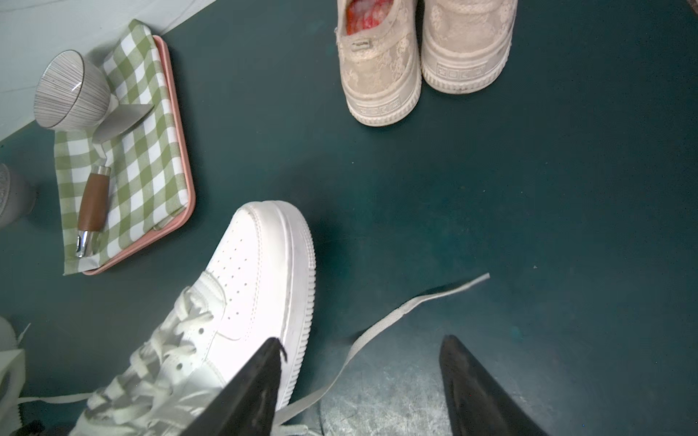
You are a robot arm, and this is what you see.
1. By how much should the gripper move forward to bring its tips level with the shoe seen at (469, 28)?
17.3 cm
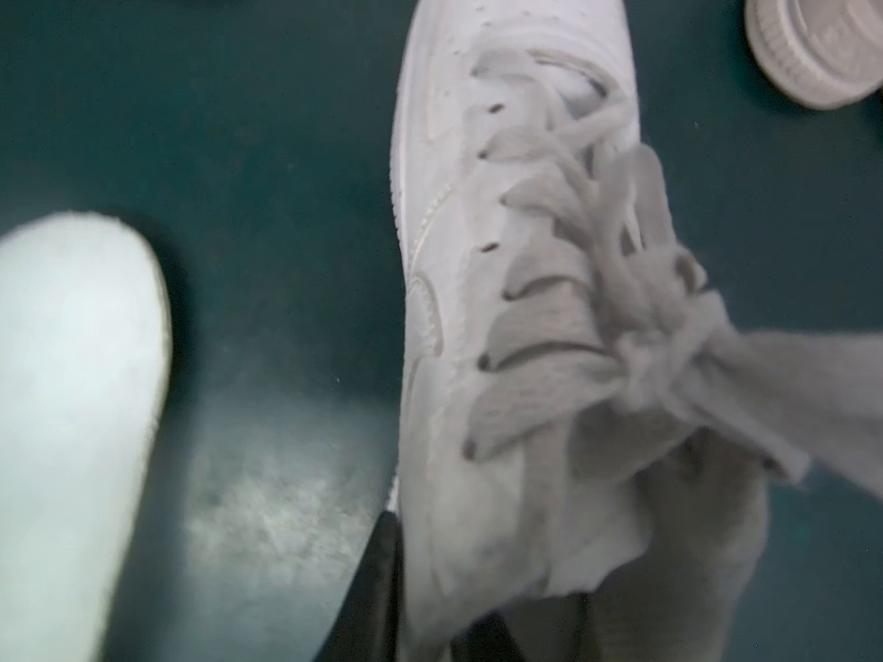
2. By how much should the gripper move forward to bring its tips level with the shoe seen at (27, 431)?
4.8 cm
